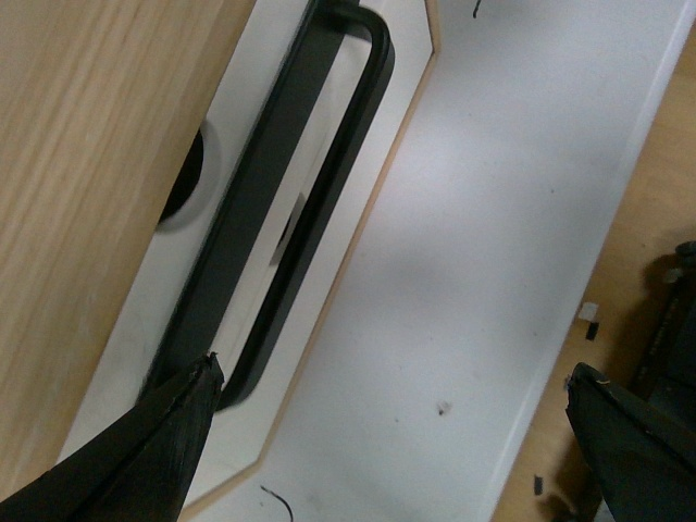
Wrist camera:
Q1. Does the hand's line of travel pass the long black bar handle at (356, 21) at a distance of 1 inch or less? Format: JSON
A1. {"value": false}

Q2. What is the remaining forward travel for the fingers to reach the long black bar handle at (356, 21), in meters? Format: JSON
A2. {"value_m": 0.120}

